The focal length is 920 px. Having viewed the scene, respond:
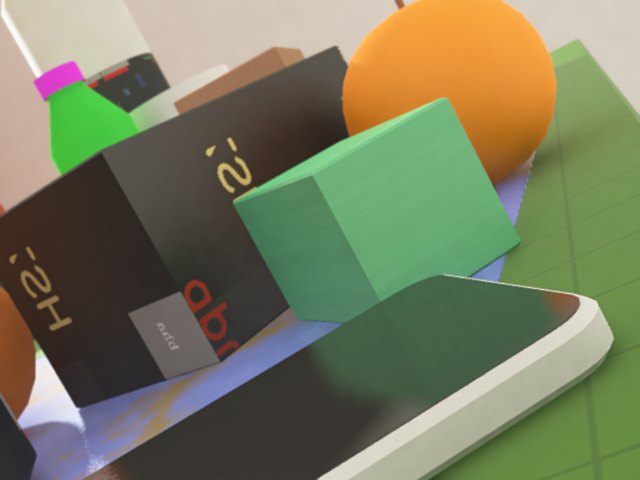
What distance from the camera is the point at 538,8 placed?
3606 mm

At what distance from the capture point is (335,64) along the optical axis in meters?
0.347

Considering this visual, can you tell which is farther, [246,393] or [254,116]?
[254,116]

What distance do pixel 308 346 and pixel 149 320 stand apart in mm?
96

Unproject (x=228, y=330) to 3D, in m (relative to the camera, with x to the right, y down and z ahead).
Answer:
(-0.027, 0.027, 0.269)

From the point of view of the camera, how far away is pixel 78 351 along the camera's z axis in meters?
0.299

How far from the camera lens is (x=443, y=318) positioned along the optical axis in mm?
159

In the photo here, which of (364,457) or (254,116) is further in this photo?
(254,116)

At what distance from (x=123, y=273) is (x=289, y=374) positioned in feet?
0.357

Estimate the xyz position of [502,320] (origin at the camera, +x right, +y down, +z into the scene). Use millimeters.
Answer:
(28, 12, 141)

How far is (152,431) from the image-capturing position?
0.228 m

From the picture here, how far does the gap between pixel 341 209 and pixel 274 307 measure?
9.2 cm

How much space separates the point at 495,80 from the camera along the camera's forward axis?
281 millimetres

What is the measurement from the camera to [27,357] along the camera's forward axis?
32.1 cm

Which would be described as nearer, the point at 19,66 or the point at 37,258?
the point at 37,258

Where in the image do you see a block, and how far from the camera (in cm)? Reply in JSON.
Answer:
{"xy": [378, 216], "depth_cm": 20.3}

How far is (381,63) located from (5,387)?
16.5cm

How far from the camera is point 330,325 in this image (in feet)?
0.780
